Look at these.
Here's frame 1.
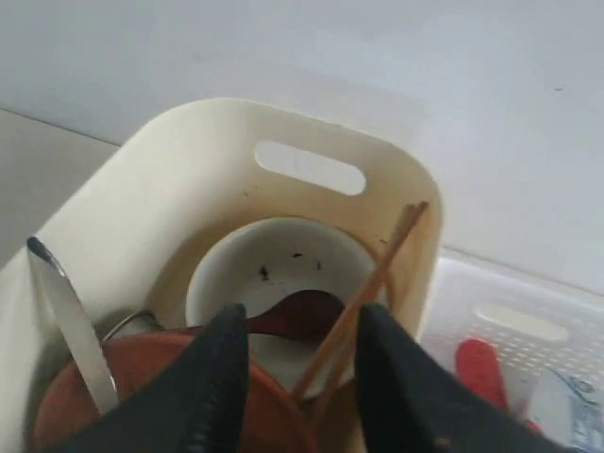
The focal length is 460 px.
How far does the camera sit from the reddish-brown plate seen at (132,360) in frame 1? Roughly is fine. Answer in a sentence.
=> The depth of the reddish-brown plate seen at (132,360) in frame 1 is 22 cm.
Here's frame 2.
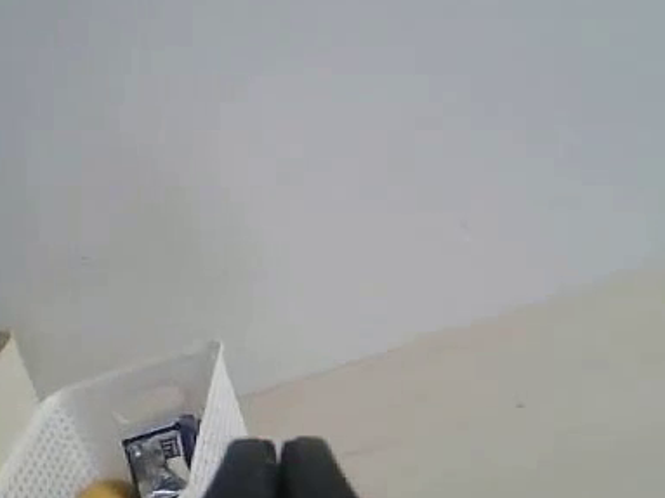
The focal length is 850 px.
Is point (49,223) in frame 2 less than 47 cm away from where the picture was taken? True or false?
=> false
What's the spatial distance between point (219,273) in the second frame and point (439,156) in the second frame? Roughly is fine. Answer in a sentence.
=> The real-world distance between point (219,273) in the second frame and point (439,156) in the second frame is approximately 20 cm.
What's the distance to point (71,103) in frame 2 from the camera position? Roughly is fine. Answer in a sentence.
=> The depth of point (71,103) in frame 2 is 63 cm.
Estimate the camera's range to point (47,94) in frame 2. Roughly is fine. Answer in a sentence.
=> The distance from the camera to point (47,94) in frame 2 comes out to 63 cm.
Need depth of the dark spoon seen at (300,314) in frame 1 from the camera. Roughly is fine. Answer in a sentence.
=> The depth of the dark spoon seen at (300,314) in frame 1 is 33 cm.
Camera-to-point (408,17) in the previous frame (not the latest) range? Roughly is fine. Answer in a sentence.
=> The camera sees point (408,17) in the previous frame (not the latest) at a depth of 26 cm.
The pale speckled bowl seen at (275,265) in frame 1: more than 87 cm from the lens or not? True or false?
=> false
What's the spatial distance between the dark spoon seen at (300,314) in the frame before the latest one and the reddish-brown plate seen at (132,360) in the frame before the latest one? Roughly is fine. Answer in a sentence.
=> The Euclidean distance from the dark spoon seen at (300,314) in the frame before the latest one to the reddish-brown plate seen at (132,360) in the frame before the latest one measures 14 cm.
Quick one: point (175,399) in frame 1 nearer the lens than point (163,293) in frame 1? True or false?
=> true
